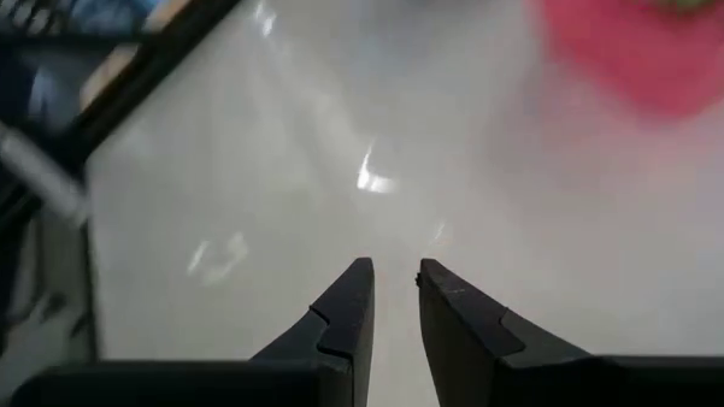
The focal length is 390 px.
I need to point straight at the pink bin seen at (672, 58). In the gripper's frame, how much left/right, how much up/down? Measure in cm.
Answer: 16.7 centimeters to the right and 6.1 centimeters up.
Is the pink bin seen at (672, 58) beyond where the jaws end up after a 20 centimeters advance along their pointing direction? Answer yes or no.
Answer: no
